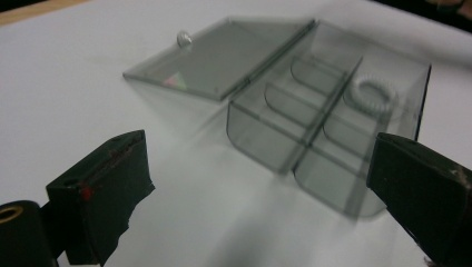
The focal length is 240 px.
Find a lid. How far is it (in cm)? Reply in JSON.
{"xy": [212, 65], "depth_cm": 27.1}
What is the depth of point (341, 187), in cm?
18.4
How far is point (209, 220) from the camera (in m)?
0.16
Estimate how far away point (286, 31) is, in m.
0.35
